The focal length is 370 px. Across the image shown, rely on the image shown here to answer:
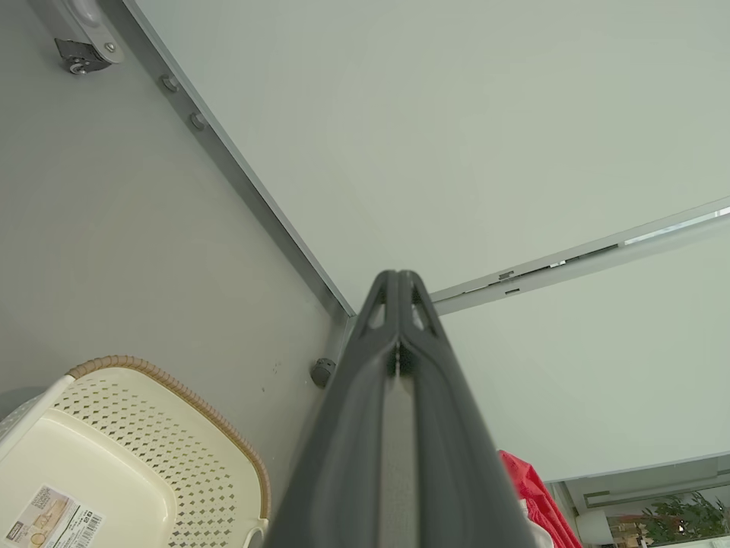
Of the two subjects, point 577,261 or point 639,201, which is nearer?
point 639,201

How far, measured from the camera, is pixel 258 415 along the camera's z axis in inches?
28.13

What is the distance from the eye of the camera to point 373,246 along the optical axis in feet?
2.860

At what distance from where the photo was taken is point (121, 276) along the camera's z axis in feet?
1.862

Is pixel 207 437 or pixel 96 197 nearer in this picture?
pixel 207 437

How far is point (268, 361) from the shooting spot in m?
0.779

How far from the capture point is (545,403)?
3.673ft

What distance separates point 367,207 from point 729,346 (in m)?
1.007

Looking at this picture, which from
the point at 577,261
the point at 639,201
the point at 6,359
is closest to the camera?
the point at 6,359

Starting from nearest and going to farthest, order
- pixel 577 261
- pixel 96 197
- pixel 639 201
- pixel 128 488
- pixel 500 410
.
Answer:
pixel 128 488 → pixel 96 197 → pixel 639 201 → pixel 577 261 → pixel 500 410

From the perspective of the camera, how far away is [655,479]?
3.806 metres

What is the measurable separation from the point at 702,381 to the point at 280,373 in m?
1.147

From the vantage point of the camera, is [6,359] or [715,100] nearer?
[6,359]

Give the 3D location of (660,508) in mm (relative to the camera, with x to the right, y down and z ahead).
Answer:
(3334, 2657, 3939)

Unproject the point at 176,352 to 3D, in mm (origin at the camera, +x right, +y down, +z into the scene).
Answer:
(-298, 125, 607)

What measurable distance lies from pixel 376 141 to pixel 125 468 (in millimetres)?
647

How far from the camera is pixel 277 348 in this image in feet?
2.672

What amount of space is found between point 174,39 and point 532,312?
0.963 meters

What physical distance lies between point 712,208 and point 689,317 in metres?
0.305

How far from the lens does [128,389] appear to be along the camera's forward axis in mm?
415

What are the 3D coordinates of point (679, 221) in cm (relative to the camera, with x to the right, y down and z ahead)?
(66.2, -11.1, 72.9)

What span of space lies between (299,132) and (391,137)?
0.181 m

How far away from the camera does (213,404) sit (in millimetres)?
634
